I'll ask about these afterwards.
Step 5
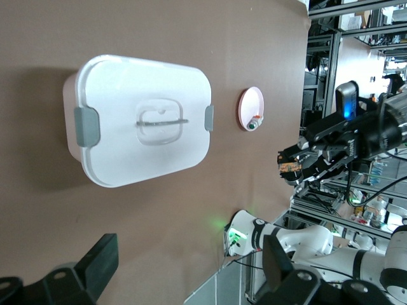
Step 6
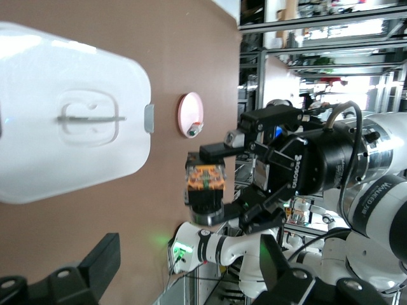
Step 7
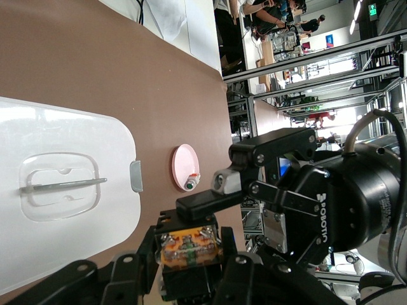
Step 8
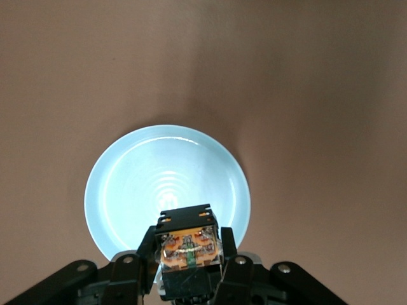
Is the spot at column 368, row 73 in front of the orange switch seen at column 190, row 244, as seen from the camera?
Nope
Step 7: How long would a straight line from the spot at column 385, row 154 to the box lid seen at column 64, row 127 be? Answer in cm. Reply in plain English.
About 40.0 centimetres, straight-line.
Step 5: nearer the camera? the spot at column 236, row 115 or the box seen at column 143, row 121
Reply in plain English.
the box seen at column 143, row 121
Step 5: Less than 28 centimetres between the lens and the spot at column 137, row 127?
Nope
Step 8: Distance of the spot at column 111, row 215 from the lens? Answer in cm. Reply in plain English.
28.6 centimetres from the camera.
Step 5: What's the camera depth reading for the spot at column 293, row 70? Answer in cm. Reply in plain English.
I'd say 131.0 centimetres.
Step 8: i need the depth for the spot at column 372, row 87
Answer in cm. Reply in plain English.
That's 28.5 centimetres.
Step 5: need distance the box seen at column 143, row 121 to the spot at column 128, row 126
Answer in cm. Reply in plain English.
Close to 3.2 centimetres.
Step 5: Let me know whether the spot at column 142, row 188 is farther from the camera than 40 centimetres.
Yep
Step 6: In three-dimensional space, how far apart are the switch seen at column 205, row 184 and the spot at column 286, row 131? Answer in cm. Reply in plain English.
It comes to 9.0 centimetres.
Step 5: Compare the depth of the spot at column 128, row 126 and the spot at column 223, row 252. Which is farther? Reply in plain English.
The spot at column 223, row 252 is farther.
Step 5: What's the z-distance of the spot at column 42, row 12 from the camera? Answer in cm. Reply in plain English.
It's about 45.6 centimetres away.
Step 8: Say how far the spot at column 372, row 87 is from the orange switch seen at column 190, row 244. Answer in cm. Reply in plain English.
About 28.8 centimetres, straight-line.
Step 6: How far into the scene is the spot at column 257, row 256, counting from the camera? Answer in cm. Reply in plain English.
85.5 centimetres.
